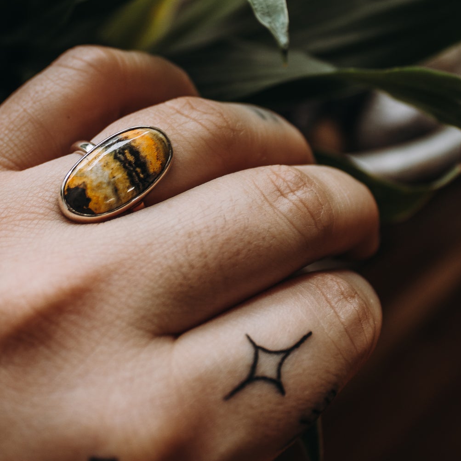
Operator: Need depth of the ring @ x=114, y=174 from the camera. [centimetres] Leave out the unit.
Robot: 13.7
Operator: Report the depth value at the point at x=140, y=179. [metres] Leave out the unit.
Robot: 0.139
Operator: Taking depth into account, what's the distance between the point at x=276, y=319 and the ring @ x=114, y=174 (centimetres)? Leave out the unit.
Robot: 4.1
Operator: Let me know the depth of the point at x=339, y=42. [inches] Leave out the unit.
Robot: 7.7
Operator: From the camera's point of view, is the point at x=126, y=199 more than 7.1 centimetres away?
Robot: Yes
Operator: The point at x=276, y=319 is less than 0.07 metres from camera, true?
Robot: No
